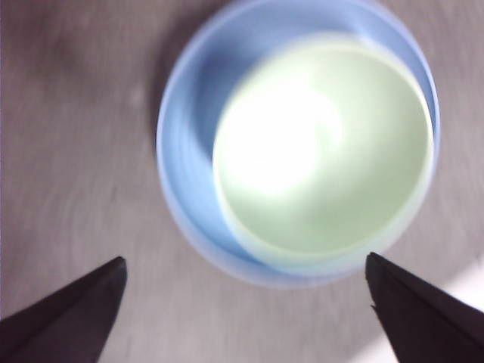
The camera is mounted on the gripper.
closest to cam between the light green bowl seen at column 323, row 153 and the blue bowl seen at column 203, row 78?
The blue bowl
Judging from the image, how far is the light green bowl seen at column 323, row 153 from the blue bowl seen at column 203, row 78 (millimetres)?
103 millimeters
